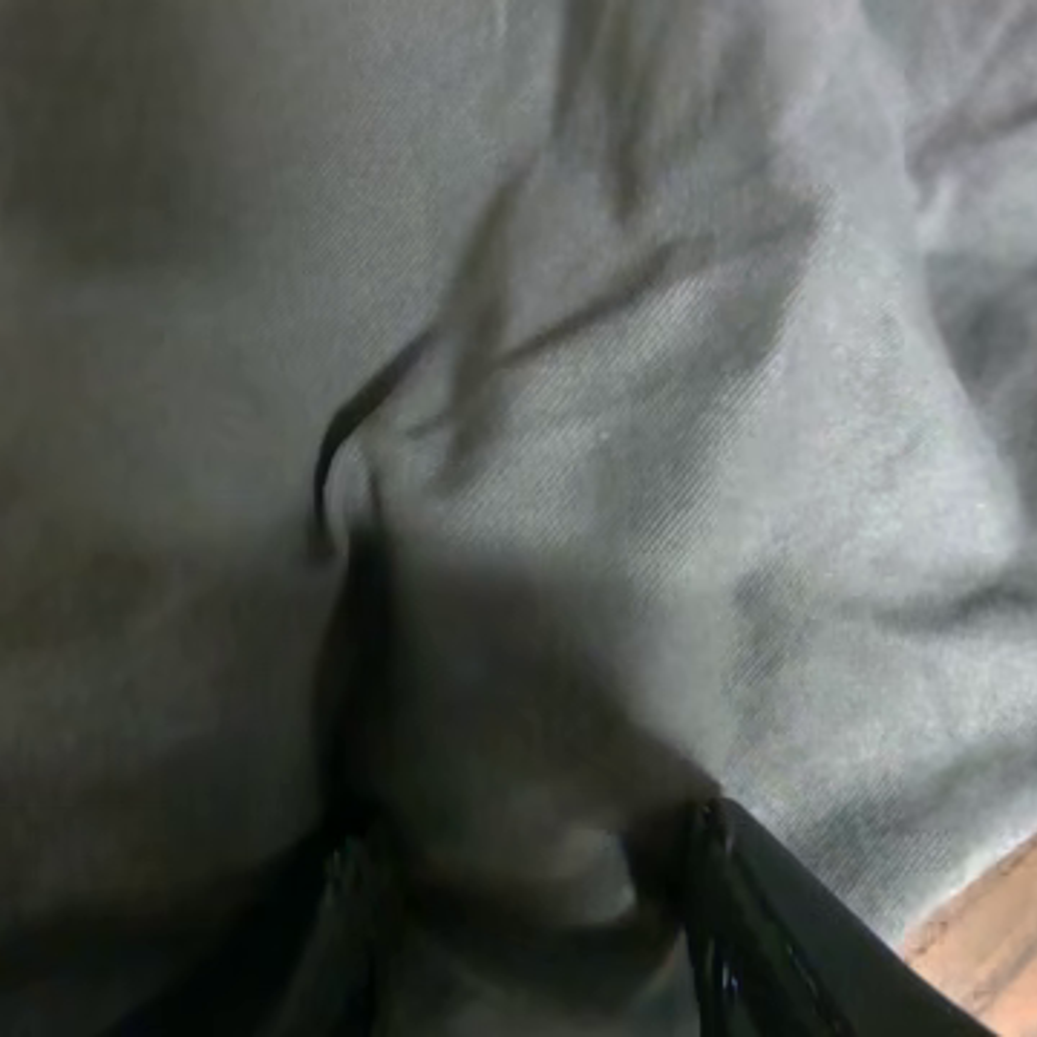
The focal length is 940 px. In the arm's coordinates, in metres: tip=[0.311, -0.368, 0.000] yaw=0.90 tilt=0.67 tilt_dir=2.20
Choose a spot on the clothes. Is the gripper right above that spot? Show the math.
Clothes: at (770, 433)
Going straight down, the gripper lands at: (534, 851)
Error right in the picture ≈ 0.025 m
Error up in the picture ≈ 0.046 m
Picture right, in the arm's axes = (cos(yaw), sin(yaw)) = (cos(0.90), sin(0.90)) = (0.622, 0.783)
Picture up, in the arm's axes = (-sin(yaw), cos(yaw)) = (-0.783, 0.622)
Move = error right × picture right + error up × picture up = 0.025 × (0.622, 0.783) + 0.046 × (-0.783, 0.622) = (-0.020, 0.048) m
New position = tip + move = (0.311, -0.368) + (-0.020, 0.048) = (0.291, -0.320) m
Distance to move = √((-0.020)² + 0.048²) = 0.052 m
Lined up (within 0.02 m)? 0.052 ≥ 0.02, so no
